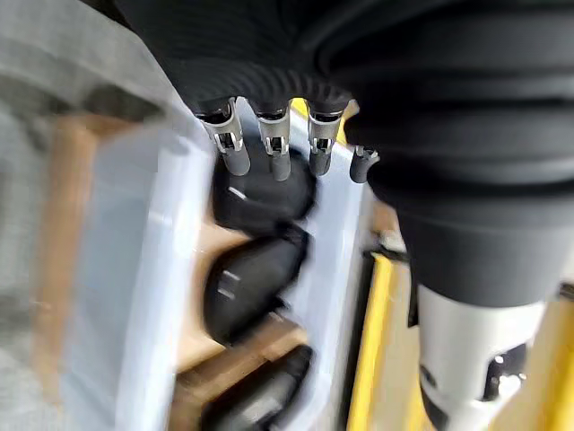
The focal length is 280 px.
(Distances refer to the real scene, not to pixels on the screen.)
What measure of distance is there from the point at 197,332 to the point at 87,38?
0.631 meters

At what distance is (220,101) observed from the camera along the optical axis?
0.104 m

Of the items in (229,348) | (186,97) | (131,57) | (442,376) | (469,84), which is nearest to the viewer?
(469,84)

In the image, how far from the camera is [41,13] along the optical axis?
503 millimetres

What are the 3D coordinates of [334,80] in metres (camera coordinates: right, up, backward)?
(0.009, 0.034, -0.063)

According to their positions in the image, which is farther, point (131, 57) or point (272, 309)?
point (131, 57)

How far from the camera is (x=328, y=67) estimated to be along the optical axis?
0.200ft

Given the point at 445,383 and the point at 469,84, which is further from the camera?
the point at 445,383

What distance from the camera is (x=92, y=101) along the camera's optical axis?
586 mm

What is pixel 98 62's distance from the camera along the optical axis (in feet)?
1.908

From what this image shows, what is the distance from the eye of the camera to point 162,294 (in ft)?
0.752

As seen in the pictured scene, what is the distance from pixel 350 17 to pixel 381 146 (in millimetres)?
24

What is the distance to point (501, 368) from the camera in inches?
2.42

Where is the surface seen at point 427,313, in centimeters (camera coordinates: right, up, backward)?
(3.3, -2.0, -6.9)

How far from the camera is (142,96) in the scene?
658 millimetres

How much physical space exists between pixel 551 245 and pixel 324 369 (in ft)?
1.784

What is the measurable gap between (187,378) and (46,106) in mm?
567

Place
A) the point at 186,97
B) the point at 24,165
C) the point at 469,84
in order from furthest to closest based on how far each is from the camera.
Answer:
the point at 24,165
the point at 186,97
the point at 469,84

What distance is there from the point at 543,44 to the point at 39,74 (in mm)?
743

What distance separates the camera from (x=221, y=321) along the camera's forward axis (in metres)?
0.347

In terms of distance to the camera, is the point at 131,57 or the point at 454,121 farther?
the point at 131,57

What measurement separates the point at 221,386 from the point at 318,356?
0.227m

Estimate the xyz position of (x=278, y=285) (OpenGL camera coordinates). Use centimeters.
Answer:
(-2.3, -8.2, -43.2)
